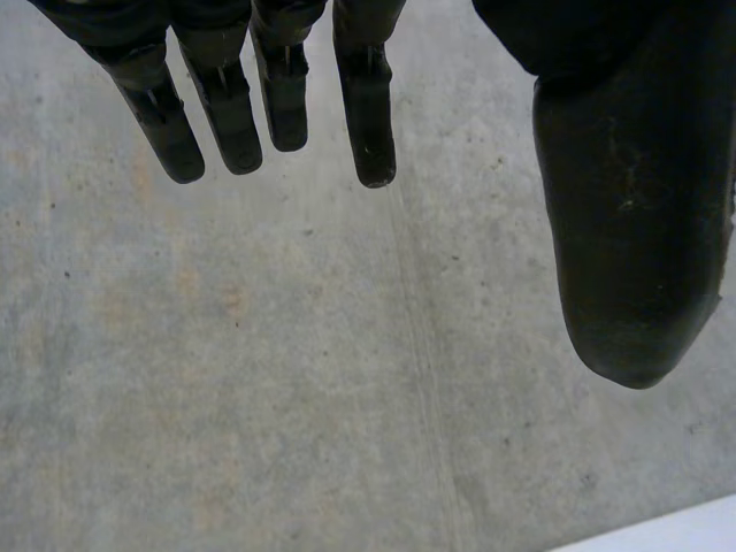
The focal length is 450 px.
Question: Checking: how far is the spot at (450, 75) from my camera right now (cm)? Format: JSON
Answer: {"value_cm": 73}

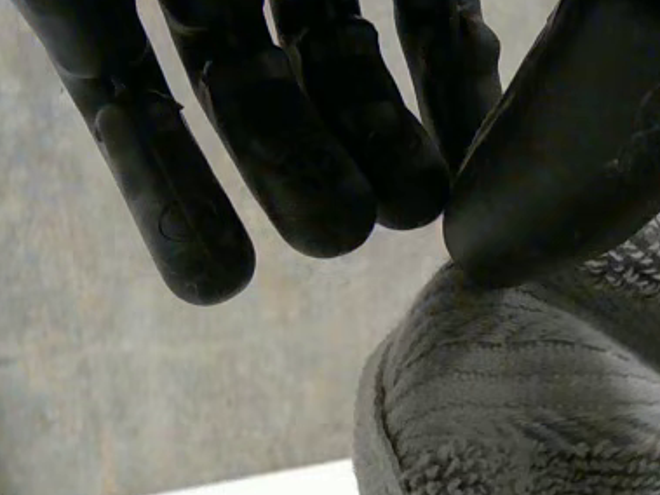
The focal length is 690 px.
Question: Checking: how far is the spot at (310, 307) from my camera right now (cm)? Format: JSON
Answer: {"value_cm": 59}

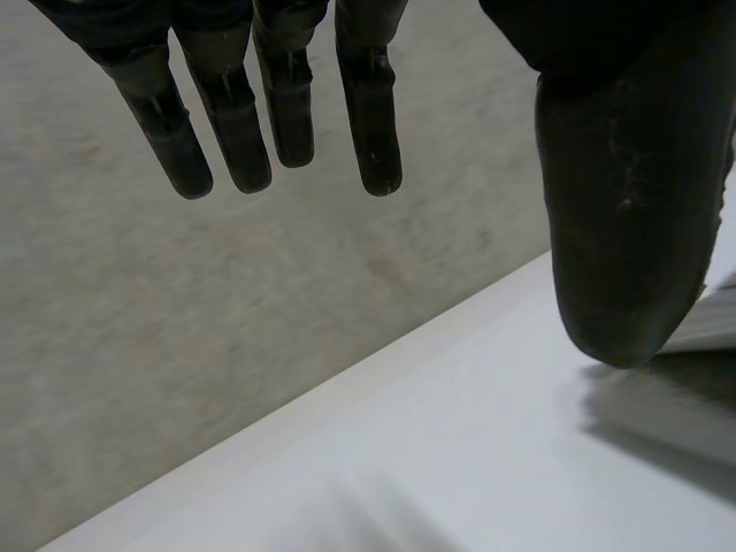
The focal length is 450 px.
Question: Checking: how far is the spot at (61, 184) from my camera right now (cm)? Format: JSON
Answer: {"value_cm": 54}

